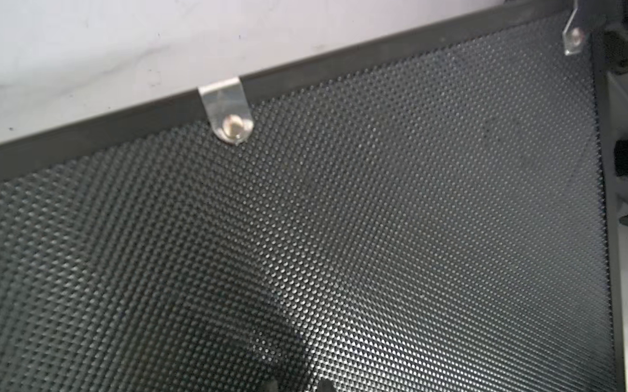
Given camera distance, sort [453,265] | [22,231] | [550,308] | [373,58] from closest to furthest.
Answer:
[22,231] < [373,58] < [453,265] < [550,308]

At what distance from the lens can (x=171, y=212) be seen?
7.0cm

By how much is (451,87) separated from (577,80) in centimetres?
5.9

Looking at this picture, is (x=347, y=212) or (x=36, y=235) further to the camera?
(x=347, y=212)

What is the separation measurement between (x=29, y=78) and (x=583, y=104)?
0.674 feet

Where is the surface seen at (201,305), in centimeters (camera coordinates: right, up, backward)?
(-2.9, -2.7, -7.3)

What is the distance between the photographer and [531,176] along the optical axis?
12.0 centimetres

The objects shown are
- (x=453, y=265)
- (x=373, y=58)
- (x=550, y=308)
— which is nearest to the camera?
(x=373, y=58)

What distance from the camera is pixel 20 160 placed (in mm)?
57

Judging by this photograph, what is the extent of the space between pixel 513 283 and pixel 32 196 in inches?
6.05

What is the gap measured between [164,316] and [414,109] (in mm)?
88

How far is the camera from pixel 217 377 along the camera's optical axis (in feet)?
0.248

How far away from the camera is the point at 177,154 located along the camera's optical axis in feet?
0.227

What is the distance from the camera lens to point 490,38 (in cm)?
10.4

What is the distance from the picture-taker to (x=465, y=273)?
110 mm

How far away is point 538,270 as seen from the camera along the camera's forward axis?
5.00 inches

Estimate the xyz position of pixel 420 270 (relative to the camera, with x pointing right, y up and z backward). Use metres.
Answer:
(0.035, -0.023, -0.101)

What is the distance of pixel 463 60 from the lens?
0.100 m

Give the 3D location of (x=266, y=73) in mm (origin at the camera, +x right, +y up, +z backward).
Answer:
(-12, 28, -76)

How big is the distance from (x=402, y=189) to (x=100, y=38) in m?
0.122

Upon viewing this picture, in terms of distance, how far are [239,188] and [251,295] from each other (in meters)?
0.027

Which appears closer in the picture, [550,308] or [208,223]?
[208,223]

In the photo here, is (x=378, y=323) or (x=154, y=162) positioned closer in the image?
(x=154, y=162)
